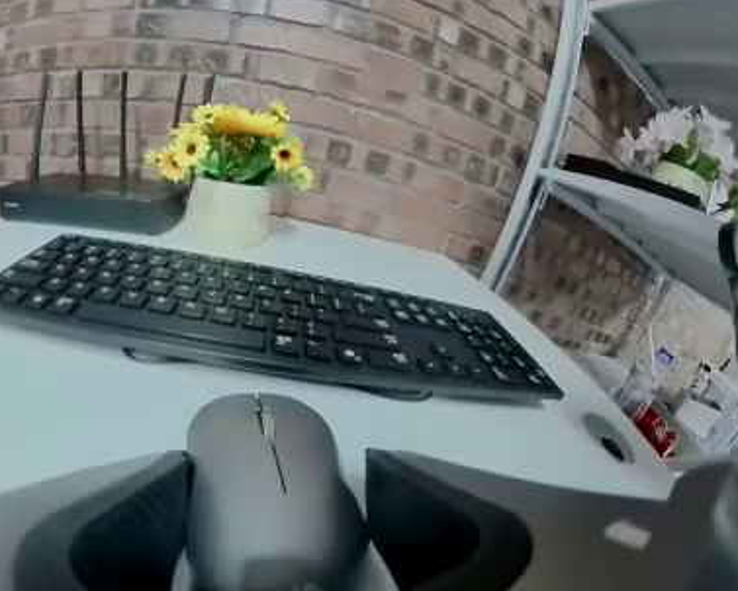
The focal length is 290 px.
Locate a keyboard and estimate the distance from the camera (m). Answer: (257, 314), 0.172m
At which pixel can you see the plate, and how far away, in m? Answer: I can't see the plate here.
Tell me which of the surface at (396, 77) and the surface at (488, 143) sits nearer to the lens. Answer: the surface at (396, 77)
Find the dark grey mouse and give the pixel. Answer: (269, 513)
